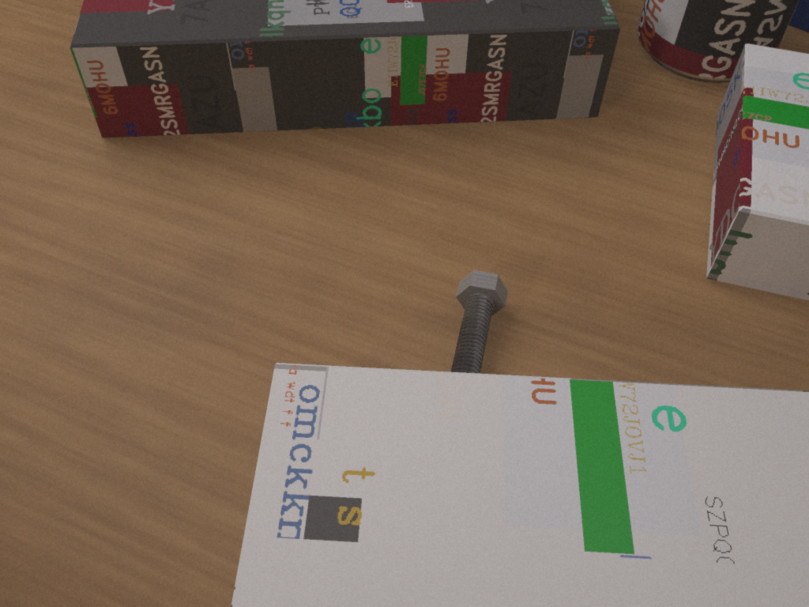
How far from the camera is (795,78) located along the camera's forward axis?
0.853ft

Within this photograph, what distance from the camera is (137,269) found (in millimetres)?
246

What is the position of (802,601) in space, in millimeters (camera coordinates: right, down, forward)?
(78, 59, 159)

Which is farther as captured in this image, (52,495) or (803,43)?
(803,43)

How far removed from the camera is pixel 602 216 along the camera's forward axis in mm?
263

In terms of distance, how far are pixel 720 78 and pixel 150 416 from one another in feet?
0.769

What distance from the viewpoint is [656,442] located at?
0.180 meters

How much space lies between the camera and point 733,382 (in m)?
0.225

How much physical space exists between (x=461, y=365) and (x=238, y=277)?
0.076 meters

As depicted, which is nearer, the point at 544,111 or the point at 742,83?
the point at 742,83

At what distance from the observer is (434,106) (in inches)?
11.15

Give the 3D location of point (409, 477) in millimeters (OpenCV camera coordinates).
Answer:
(1, 37, 174)

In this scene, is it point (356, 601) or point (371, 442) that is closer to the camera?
point (356, 601)

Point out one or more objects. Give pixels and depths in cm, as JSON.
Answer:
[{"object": "bolt", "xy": [476, 318], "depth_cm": 22.5}]

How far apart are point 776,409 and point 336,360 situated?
0.369 feet

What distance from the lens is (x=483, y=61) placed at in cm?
27.0

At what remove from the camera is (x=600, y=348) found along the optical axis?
23.1 centimetres

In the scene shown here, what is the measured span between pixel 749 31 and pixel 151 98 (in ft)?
0.686
